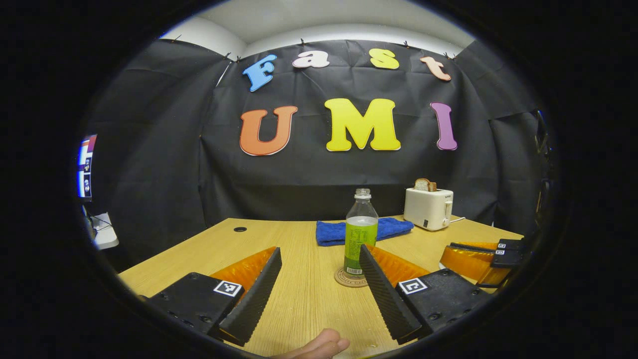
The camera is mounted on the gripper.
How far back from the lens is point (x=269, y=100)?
68.8 cm.

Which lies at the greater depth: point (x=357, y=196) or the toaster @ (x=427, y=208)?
The toaster @ (x=427, y=208).

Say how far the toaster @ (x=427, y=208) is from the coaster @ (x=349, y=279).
39.4 cm.

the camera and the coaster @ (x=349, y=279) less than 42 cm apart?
Yes.

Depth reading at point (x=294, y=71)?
68.4 cm.

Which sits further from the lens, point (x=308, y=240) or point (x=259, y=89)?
Point (x=259, y=89).

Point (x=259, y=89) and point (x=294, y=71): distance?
22.9 cm.

